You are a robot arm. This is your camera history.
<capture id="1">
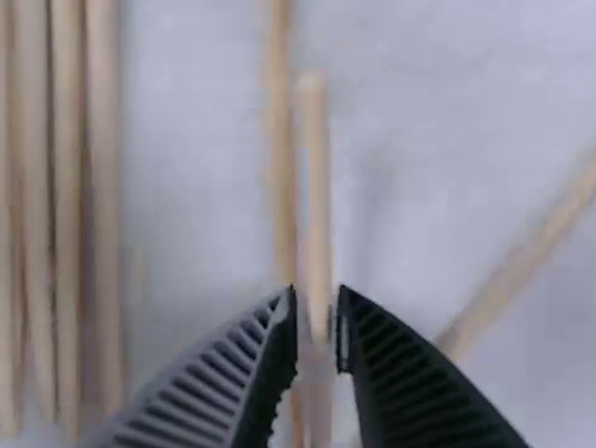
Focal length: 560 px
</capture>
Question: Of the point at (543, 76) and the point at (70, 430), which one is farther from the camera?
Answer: The point at (70, 430)

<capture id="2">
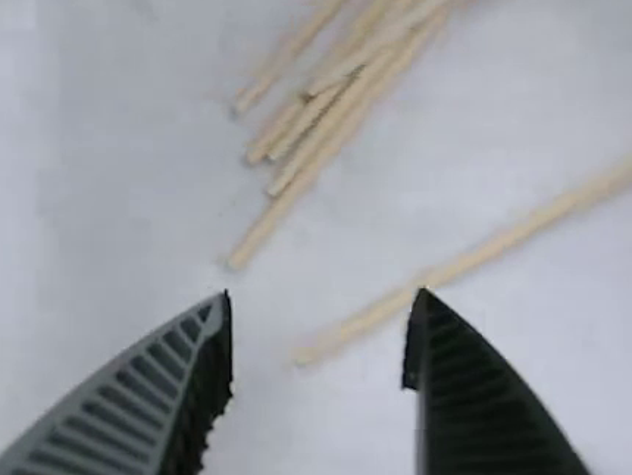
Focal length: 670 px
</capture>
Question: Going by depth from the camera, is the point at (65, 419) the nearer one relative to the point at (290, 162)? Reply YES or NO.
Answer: YES

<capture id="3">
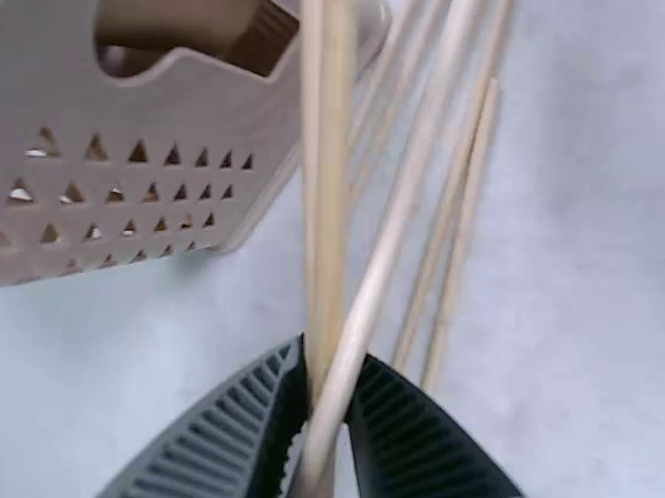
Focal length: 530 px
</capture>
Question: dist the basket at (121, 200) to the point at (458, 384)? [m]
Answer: Approximately 0.150 m

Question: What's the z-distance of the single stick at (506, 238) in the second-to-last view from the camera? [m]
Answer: Approximately 0.202 m

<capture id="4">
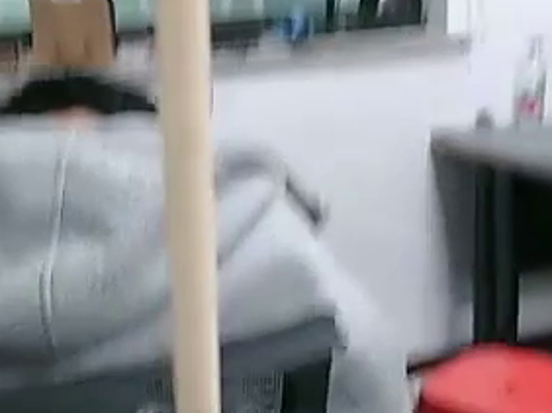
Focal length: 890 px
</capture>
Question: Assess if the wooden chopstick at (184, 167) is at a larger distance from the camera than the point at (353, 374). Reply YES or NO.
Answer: NO

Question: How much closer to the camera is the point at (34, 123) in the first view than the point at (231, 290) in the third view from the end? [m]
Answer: 0.093 m

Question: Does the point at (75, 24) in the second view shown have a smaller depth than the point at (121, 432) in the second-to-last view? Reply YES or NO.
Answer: YES

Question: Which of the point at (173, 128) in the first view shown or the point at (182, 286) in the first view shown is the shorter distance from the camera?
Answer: The point at (173, 128) in the first view shown

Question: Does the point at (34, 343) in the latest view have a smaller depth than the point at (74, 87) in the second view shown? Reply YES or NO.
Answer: NO

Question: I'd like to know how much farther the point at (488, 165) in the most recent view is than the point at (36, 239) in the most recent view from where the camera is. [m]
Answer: Approximately 1.003 m

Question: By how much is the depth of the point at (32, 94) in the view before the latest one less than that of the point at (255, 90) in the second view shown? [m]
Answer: 0.097 m

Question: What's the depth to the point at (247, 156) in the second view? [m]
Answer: Approximately 0.214 m

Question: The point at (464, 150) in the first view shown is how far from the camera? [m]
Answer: Approximately 0.140 m

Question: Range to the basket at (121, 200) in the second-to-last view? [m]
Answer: Approximately 0.162 m

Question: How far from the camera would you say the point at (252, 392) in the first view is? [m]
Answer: Approximately 0.101 m

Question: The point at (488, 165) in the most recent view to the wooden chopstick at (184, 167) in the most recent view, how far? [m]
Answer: Approximately 1.473 m

